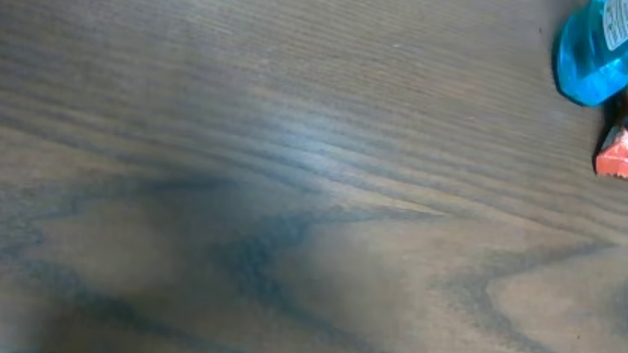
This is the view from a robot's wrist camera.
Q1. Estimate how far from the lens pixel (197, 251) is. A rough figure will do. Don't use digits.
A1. twenty centimetres

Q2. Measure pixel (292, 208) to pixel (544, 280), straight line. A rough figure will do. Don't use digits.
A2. fourteen centimetres

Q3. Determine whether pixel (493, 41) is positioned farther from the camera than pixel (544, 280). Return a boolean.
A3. true

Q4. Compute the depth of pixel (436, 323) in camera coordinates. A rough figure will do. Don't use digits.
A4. twenty-two centimetres

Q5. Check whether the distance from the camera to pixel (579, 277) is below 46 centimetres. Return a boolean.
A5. true

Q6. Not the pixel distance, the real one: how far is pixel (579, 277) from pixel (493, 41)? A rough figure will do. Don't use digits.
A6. fifteen centimetres

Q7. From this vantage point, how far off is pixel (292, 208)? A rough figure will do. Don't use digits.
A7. twenty-two centimetres

